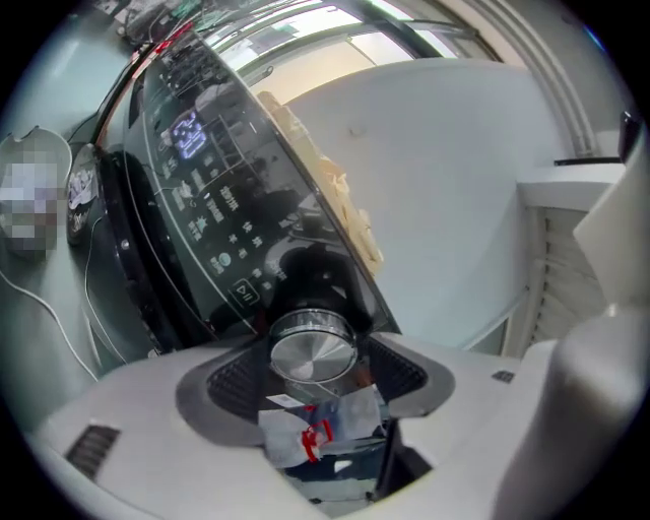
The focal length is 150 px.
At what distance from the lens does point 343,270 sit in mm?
99

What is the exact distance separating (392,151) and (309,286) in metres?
0.96

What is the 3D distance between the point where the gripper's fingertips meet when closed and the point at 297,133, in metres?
0.20

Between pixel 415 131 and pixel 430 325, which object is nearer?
pixel 415 131

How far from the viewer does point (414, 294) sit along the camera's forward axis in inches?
36.12

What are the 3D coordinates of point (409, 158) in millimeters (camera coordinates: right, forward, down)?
(491, 717, -578)

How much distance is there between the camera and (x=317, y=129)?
27.71 inches

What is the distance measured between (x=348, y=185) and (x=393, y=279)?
0.62m

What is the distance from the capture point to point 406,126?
0.66 metres

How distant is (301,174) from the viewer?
8.6cm

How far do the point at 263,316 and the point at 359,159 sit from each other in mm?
900

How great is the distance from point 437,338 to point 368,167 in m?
1.39

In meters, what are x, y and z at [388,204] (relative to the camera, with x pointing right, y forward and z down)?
(0.359, 0.791, -0.308)

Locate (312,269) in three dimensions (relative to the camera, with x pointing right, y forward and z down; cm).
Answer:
(-0.7, 9.7, 0.6)

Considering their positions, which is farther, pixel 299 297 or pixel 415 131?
pixel 415 131

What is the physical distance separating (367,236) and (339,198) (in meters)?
0.09

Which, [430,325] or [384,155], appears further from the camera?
[430,325]

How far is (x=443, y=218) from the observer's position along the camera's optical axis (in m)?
0.79

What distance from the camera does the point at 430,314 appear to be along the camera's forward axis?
3.142ft

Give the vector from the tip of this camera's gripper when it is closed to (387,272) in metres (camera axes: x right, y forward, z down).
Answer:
(0.376, 0.777, 0.026)

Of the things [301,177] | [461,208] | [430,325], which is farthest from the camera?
[430,325]

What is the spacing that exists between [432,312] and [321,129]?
139.7 cm

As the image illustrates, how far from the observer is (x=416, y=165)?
721 millimetres

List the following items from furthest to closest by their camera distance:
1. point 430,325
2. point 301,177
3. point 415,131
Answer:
point 430,325, point 415,131, point 301,177

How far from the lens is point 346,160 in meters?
0.75

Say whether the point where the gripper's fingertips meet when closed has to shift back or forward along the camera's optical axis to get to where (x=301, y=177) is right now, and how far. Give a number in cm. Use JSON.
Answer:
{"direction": "back", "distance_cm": 2.3}

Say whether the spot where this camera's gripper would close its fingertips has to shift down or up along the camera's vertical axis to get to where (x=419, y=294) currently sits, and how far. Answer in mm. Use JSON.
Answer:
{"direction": "down", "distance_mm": 177}
